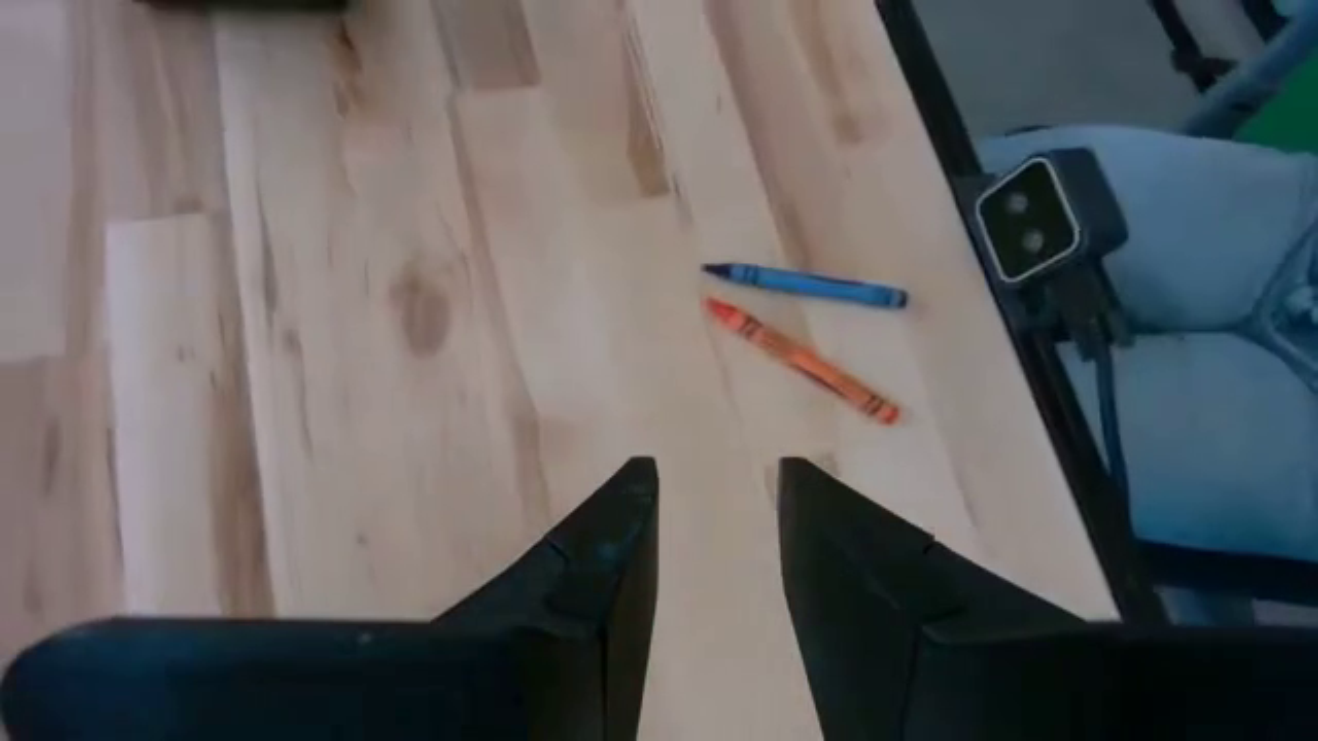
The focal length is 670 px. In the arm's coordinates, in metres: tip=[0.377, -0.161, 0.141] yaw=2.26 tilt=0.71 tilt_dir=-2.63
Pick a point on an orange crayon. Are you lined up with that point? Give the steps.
Orange crayon: at (771, 340)
Spot straight below the gripper: (632, 561)
Gap right in the image ≈ 0.057 m
Gap up in the image ≈ 0.090 m
Image right, in the arm's axes = (cos(yaw), sin(yaw)) = (cos(2.26), sin(2.26)) = (-0.636, 0.772)
Image up, in the arm's axes = (-sin(yaw), cos(yaw)) = (-0.772, -0.636)
Move = gap right * image right + gap up * image up = 0.057 * (-0.636, 0.772) + 0.090 * (-0.772, -0.636) = (-0.106, -0.013) m
Goal = tip + move = (0.377, -0.161) + (-0.106, -0.013) = (0.271, -0.174) m
Length of the move = sqrt((-0.106)^2 + (-0.013)^2) = 0.107 m
Lined up (within 0.02 m)? 0.107 >= 0.02, so no
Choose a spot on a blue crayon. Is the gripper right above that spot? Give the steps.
Blue crayon: at (804, 285)
Spot straight below the gripper: (632, 561)
Gap right in the image ≈ 0.072 m
Gap up in the image ≈ 0.116 m
Image right, in the arm's axes = (cos(yaw), sin(yaw)) = (cos(2.26), sin(2.26)) = (-0.636, 0.772)
Image up, in the arm's axes = (-sin(yaw), cos(yaw)) = (-0.772, -0.636)
Move = gap right * image right + gap up * image up = 0.072 * (-0.636, 0.772) + 0.116 * (-0.772, -0.636) = (-0.135, -0.018) m
Goal = tip + move = (0.377, -0.161) + (-0.135, -0.018) = (0.242, -0.179) m
Length of the move = sqrt((-0.135)^2 + (-0.018)^2) = 0.136 m
Lined up (within 0.02 m)? 0.136 >= 0.02, so no
